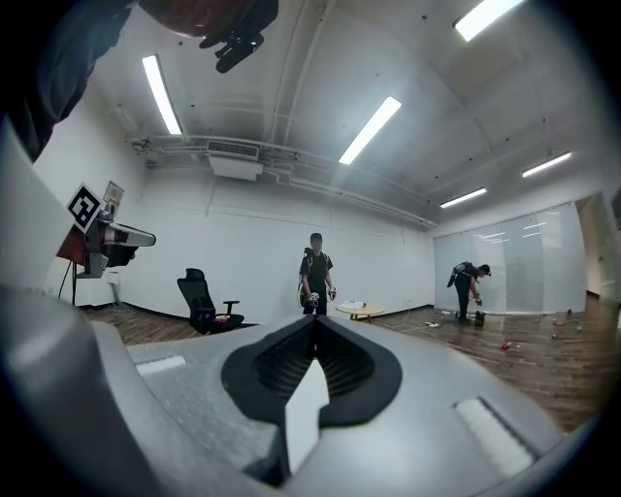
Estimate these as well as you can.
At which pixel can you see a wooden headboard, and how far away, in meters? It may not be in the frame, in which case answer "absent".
absent
